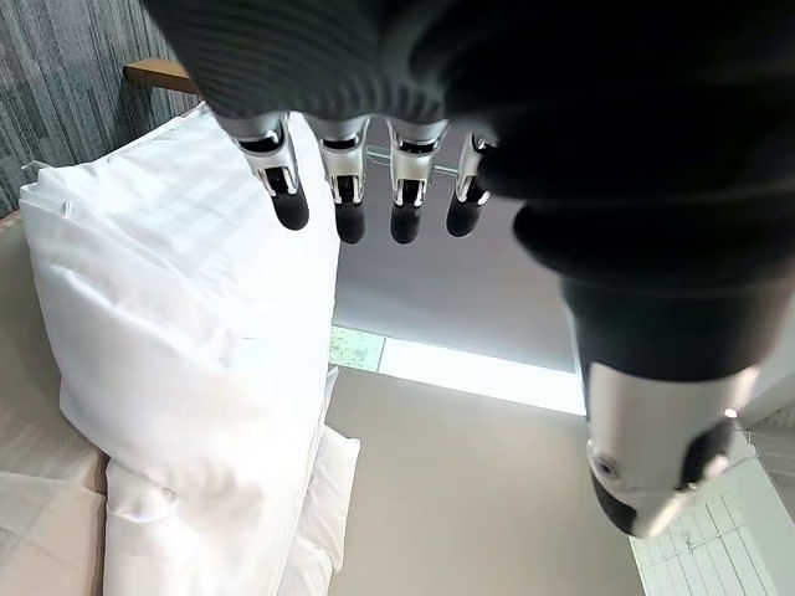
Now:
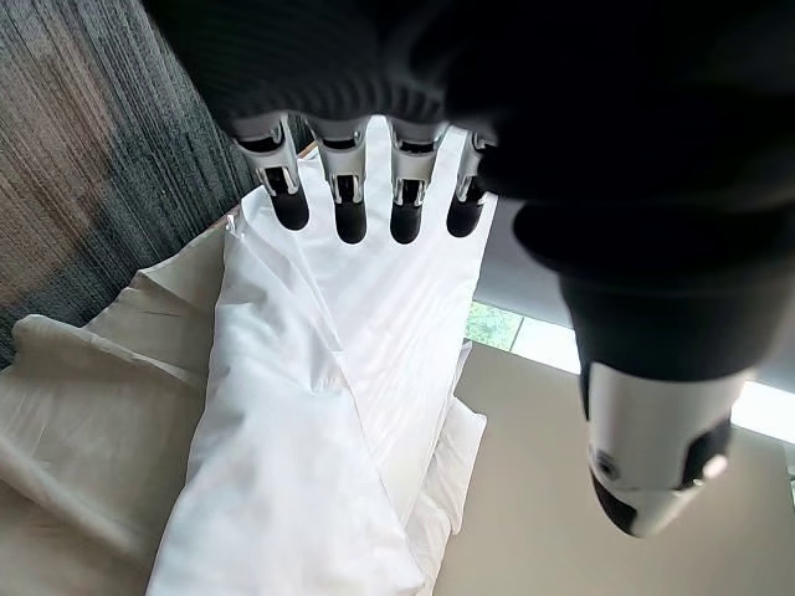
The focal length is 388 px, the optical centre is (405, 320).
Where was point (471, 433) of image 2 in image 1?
[345, 461]
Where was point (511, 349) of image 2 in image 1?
[378, 370]
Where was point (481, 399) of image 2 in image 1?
[352, 424]
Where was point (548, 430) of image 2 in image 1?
[419, 442]
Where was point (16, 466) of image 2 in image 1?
out of view
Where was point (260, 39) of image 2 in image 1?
on the gripper
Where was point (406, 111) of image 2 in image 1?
on the gripper
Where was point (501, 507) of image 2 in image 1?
[382, 531]
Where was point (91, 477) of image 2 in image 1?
out of view
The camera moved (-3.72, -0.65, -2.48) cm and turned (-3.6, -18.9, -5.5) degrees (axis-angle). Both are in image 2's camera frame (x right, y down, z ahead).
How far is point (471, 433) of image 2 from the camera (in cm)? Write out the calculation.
In image 1: (345, 461)
Lens distortion: small
Without the rotation = (345, 461) rotated by (3.6, 18.9, 5.5) degrees = (462, 434)
Parallax in x = 462 - 471 = -9 px, too small to triangulate
Estimated depth ~ 158.4 cm
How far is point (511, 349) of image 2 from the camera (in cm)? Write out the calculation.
In image 1: (378, 370)
Lens distortion: small
Without the rotation = (378, 370) rotated by (3.6, 18.9, 5.5) degrees = (504, 350)
Parallax in x = 504 - 511 = -7 px, too small to triangulate
Estimated depth ~ 183.4 cm
